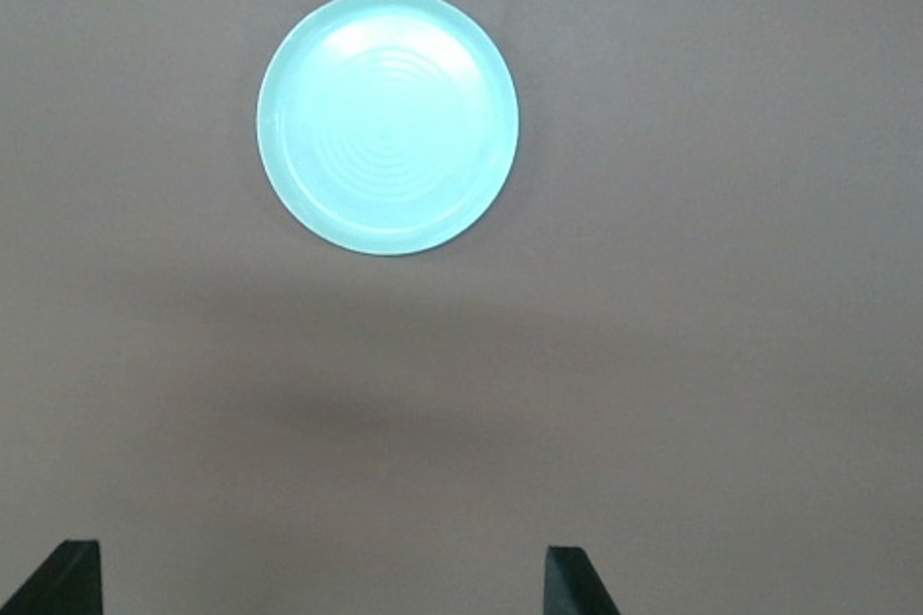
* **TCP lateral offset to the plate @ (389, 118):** right 2.3 cm
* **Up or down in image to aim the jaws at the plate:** up
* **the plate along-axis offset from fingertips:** 38.9 cm
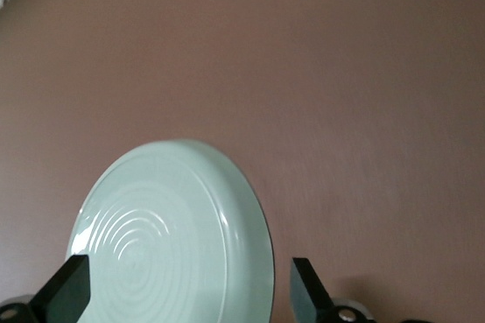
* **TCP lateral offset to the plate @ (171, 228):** left 1.7 cm
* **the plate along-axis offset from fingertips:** 6.2 cm
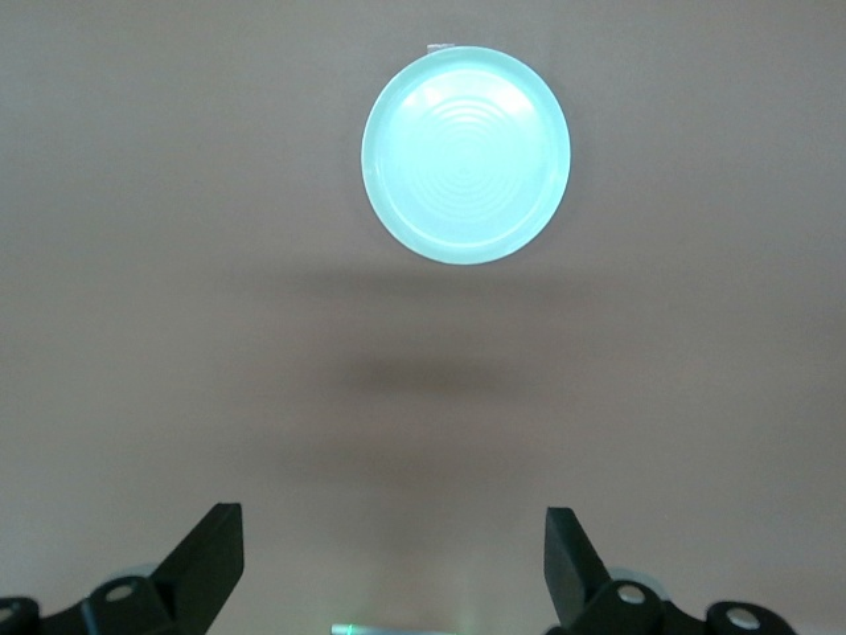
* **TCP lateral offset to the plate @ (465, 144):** right 4.5 cm
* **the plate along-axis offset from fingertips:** 31.4 cm
